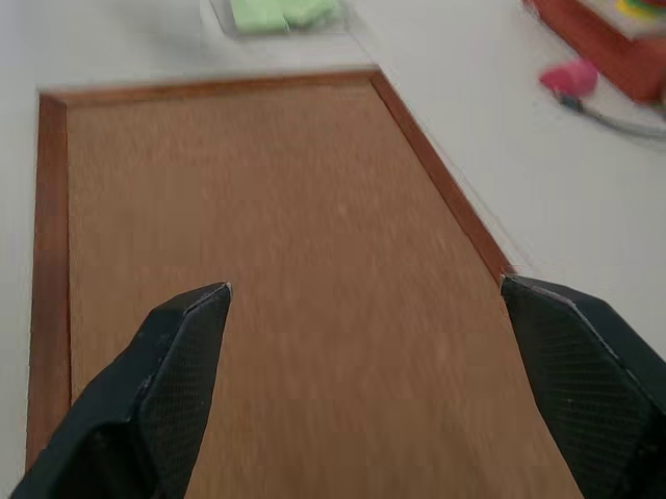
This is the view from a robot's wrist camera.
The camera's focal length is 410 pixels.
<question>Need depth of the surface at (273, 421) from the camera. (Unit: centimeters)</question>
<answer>Approximately 20.4cm.</answer>
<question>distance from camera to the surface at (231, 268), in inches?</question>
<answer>Approximately 9.8in.</answer>
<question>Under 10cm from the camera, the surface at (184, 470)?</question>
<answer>Yes.</answer>
